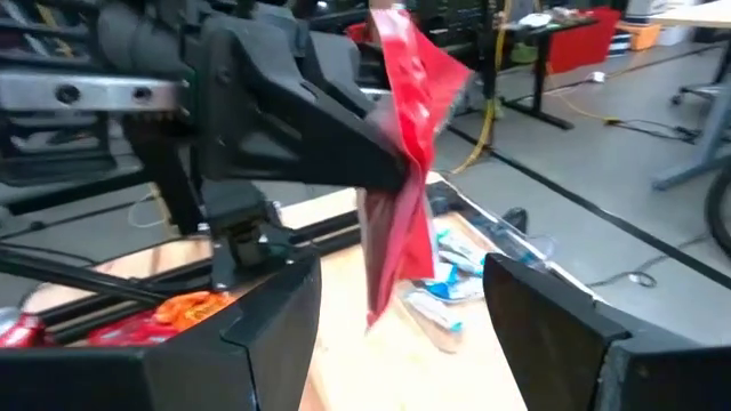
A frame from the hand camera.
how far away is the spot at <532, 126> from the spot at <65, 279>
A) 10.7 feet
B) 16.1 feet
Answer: A
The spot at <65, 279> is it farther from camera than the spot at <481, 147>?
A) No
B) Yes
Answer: A
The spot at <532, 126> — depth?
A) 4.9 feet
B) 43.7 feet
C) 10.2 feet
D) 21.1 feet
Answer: C
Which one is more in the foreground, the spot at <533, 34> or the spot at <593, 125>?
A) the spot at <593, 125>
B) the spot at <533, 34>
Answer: B
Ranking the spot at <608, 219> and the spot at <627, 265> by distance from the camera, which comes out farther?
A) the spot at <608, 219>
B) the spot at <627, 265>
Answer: A
